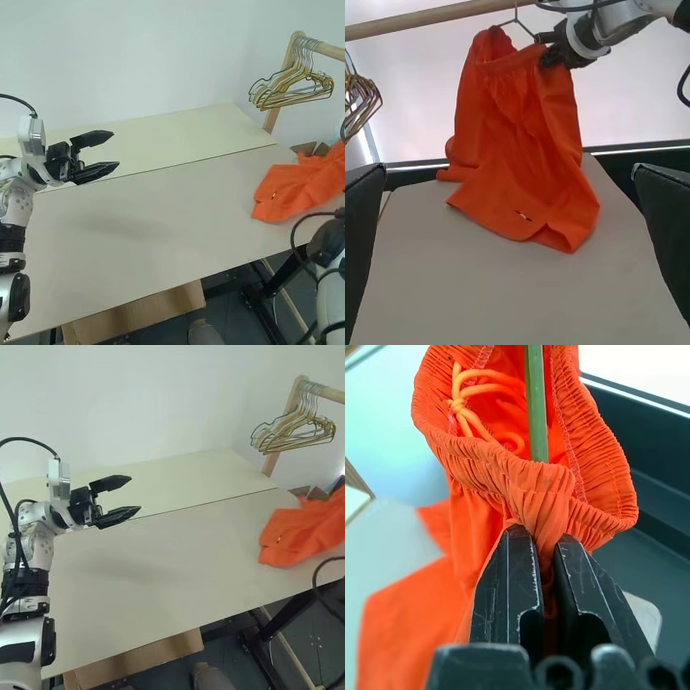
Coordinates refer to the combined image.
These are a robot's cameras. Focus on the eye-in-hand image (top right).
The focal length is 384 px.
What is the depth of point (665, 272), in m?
0.093
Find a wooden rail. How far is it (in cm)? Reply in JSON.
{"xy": [452, 11], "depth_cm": 67.7}
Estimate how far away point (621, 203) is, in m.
0.539
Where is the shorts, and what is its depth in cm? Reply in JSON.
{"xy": [516, 137], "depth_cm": 63.9}
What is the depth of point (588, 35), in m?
0.474
